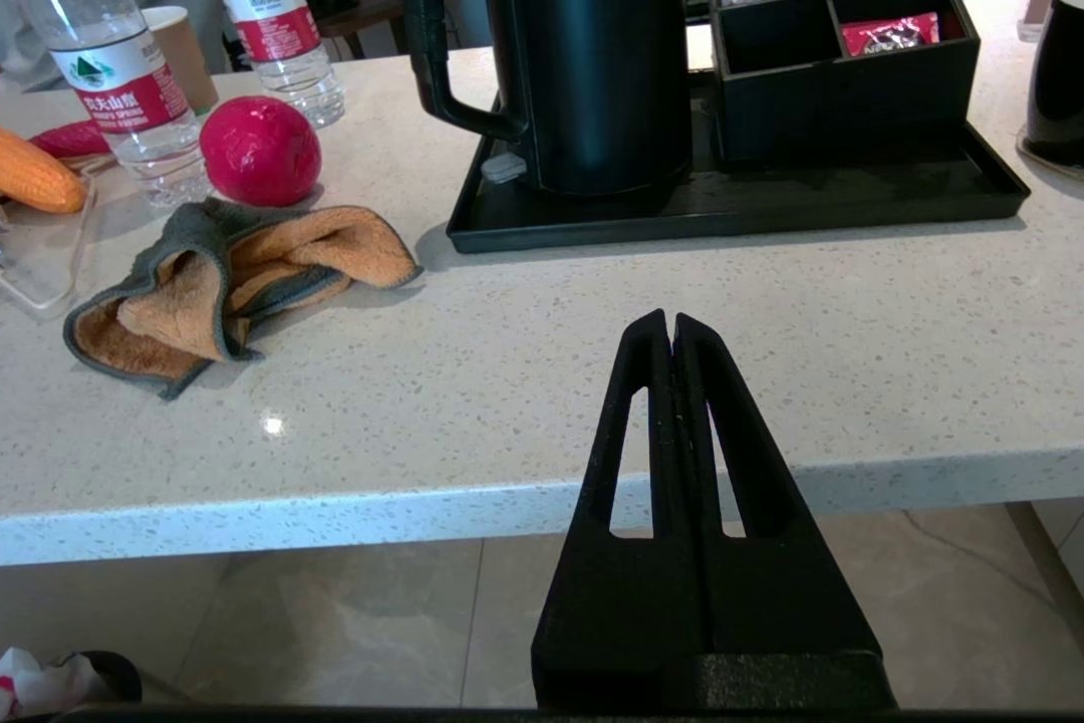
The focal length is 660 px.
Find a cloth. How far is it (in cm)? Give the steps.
Pixel: (245, 262)
Opposite edges: (74, 353), (364, 209)
Span in pixels = sqrt((364 - 74)**2 + (353 - 209)**2) = 324 px
Real span ~ 19.5 cm
Depth = focal length * real span / span in pixels = 660 * 19.5 / 324 = 39.7 cm
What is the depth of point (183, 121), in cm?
50.1
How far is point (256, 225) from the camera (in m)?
0.404
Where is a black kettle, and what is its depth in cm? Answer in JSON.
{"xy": [588, 118], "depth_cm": 42.2}
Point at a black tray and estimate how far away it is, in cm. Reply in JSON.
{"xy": [922, 179], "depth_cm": 44.0}
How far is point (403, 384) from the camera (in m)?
0.349
